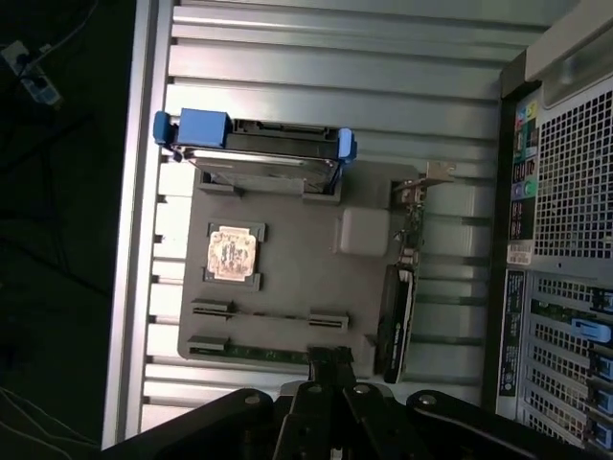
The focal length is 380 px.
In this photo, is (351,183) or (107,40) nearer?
(351,183)

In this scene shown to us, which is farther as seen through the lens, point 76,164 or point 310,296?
point 76,164

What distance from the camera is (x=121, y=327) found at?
14.56 inches

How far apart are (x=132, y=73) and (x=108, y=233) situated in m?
0.935

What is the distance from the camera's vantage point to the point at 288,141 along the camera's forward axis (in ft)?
0.717

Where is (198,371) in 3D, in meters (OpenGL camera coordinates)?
(-0.105, -0.135, -0.370)

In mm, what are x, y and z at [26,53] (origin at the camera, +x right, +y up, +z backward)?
(-906, 589, -1211)

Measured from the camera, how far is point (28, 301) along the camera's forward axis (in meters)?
1.196

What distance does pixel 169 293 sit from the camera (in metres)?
0.371

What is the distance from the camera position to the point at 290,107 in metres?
0.374

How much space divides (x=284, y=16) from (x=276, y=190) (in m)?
0.185

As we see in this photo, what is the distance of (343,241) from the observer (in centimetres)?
23.0

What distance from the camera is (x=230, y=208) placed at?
0.364m

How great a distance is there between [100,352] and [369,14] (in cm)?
123.2

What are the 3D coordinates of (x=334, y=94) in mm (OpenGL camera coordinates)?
(29, 140, -374)

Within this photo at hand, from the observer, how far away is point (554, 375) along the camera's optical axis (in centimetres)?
30.4

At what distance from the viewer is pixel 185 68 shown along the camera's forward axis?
37.5cm

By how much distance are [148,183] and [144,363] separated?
17.9 cm

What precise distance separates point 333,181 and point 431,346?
7.65 inches

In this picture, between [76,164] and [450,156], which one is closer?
[450,156]

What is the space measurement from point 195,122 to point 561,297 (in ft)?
1.006
